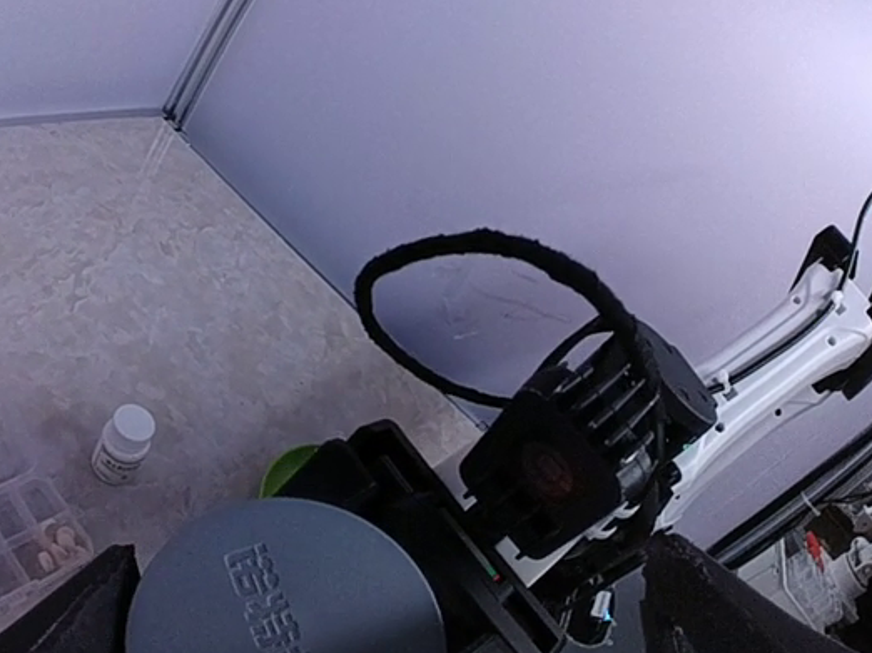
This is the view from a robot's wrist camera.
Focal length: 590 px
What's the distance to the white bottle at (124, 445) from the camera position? 34 cm
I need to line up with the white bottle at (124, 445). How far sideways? Left by 17 cm
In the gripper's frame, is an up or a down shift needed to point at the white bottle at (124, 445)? Down
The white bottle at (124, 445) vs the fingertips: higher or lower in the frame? Higher
